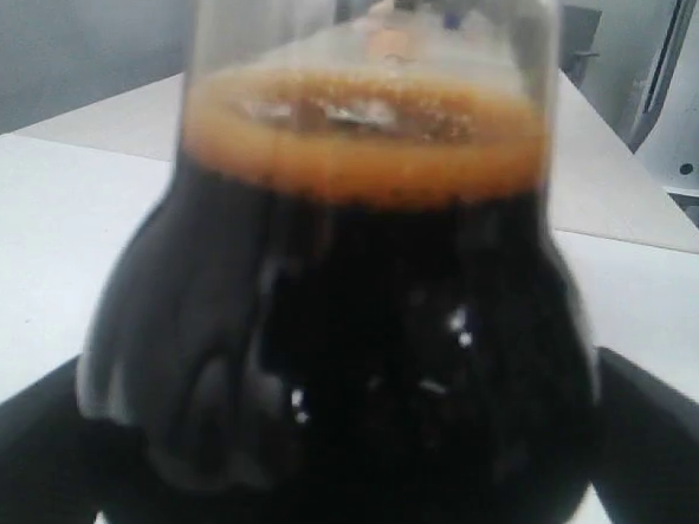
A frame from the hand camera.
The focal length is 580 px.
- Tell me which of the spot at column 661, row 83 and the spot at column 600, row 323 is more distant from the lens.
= spot at column 661, row 83
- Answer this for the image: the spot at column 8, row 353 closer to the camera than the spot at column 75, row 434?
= No.
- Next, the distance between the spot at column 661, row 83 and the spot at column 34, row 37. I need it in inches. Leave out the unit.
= 68.8
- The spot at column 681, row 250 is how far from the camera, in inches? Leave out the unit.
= 19.3
